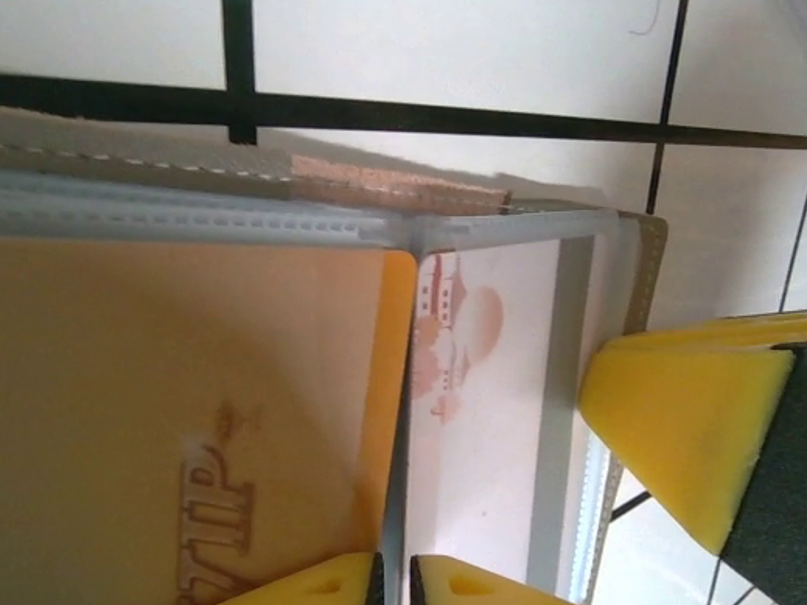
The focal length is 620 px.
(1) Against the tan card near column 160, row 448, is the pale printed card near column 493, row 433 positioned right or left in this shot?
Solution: Right
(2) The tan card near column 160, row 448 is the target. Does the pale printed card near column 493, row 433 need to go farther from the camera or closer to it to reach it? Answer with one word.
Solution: Closer
